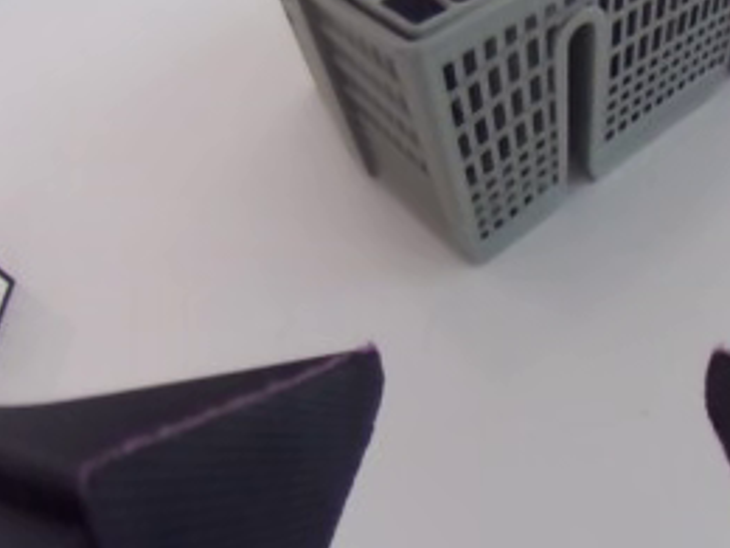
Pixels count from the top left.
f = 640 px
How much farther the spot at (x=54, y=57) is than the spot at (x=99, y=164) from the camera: 0.076 meters.
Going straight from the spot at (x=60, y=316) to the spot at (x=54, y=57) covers 0.223 meters.
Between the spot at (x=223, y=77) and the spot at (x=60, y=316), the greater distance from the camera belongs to the spot at (x=223, y=77).
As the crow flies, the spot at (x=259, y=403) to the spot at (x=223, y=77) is 0.301 meters.
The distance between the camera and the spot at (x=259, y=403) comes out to 0.077 meters.
